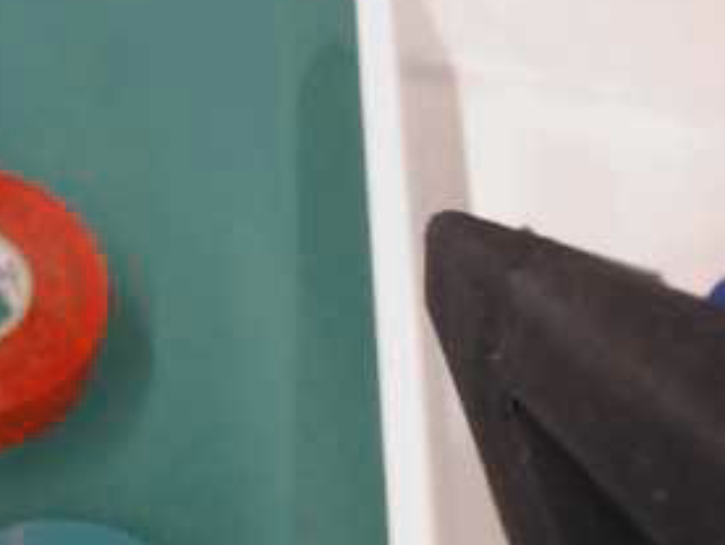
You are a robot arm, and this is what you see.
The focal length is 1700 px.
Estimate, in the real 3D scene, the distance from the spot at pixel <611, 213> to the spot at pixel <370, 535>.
0.130 metres.
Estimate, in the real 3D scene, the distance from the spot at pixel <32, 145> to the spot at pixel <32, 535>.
0.119 metres.
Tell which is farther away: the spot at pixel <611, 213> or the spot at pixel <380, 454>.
The spot at pixel <611, 213>.
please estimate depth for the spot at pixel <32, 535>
0.358 metres.
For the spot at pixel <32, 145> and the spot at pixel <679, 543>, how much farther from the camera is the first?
0.334 metres.
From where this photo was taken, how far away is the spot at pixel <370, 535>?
0.399 metres.
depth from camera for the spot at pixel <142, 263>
0.425 metres.
